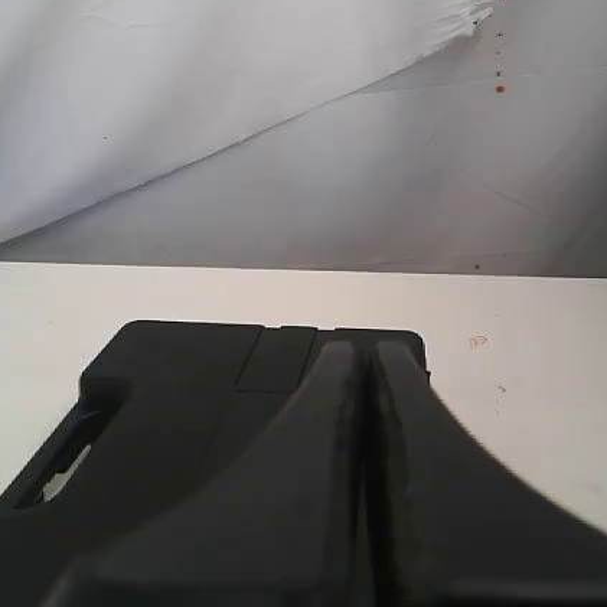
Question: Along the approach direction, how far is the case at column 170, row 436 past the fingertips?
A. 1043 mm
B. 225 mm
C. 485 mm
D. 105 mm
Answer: B.

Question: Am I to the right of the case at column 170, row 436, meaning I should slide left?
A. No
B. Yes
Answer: B.

